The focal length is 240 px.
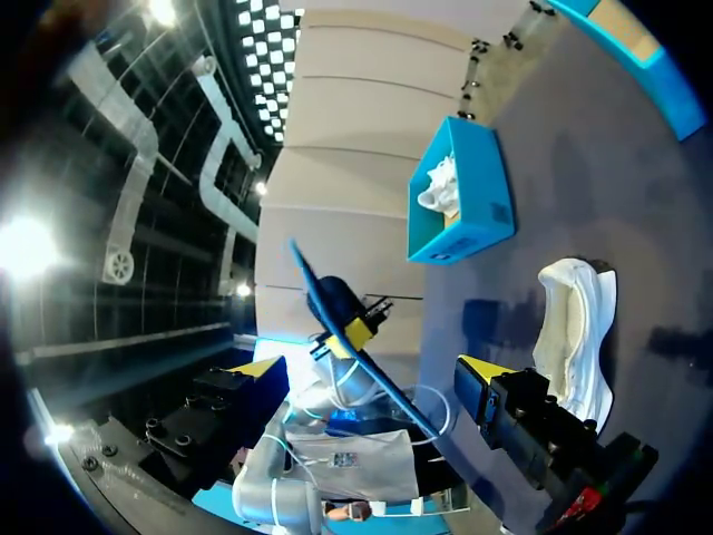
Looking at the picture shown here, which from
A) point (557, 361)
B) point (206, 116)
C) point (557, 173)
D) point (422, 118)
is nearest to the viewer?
point (557, 361)

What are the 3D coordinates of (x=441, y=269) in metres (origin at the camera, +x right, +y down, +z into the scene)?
(0.247, -0.018, 0.816)

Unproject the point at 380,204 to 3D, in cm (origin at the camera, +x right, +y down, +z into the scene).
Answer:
(6.6, -59.2, 194.2)

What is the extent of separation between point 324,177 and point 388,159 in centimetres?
67.1

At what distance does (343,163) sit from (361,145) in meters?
0.281

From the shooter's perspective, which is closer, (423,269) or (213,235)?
(423,269)

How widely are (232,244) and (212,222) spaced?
0.836 metres

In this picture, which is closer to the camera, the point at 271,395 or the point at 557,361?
the point at 271,395

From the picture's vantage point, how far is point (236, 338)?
5636mm

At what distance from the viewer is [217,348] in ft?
16.105

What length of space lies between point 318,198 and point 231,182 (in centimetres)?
450.0

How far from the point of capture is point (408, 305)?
6.704 ft

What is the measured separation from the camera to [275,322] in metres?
1.957

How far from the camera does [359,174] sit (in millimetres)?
2027

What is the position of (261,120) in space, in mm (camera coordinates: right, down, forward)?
(-2612, -3591, 4194)

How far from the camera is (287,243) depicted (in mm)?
1872

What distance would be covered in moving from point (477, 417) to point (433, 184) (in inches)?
26.27

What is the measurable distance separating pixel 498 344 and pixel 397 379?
74.18 inches

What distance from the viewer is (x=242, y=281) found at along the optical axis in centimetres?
560.1

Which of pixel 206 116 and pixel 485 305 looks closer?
pixel 485 305

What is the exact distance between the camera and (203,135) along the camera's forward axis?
3352 millimetres

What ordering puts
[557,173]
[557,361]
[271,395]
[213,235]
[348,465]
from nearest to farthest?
[271,395], [557,361], [557,173], [348,465], [213,235]

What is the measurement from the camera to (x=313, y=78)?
170.5cm
